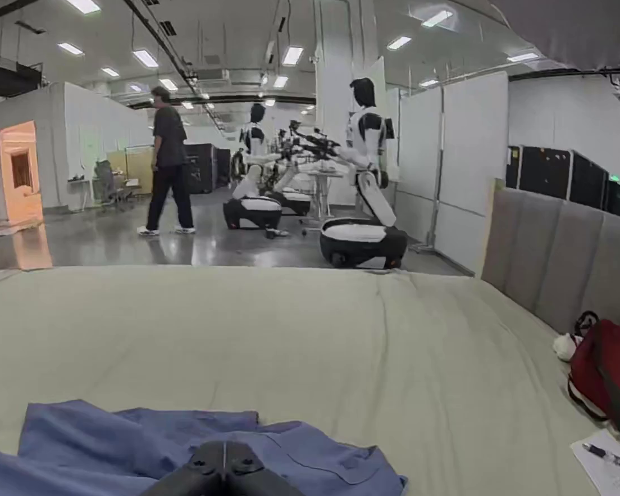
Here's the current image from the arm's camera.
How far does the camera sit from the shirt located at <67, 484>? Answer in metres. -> 0.193 metres
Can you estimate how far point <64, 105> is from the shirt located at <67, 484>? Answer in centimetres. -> 753.7 centimetres
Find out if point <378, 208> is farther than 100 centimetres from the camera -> yep
